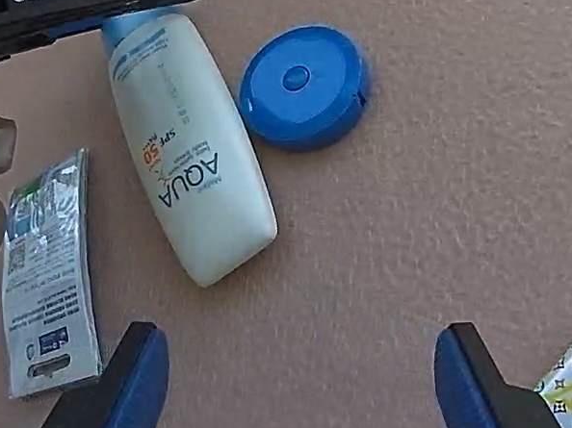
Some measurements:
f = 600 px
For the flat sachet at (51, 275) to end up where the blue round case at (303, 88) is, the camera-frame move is 0.108 m to the right, 0.074 m up and 0.023 m back.
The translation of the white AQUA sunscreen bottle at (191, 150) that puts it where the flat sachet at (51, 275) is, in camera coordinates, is 0.068 m to the left, 0.051 m down and 0.027 m forward.
